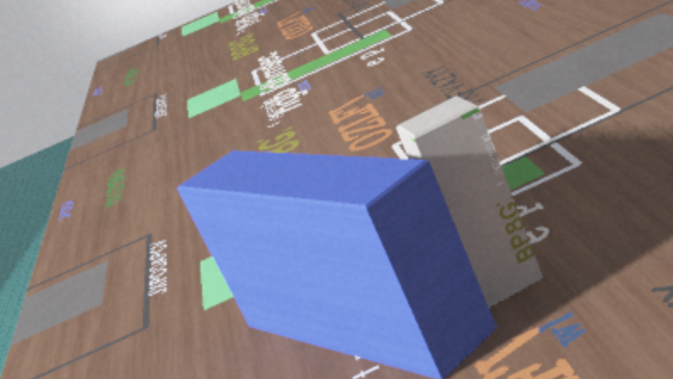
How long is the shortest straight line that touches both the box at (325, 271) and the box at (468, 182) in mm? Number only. 6
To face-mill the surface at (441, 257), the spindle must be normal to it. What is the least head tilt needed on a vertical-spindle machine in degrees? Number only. 90
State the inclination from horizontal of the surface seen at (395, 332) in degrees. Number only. 90
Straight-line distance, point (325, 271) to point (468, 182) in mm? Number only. 51
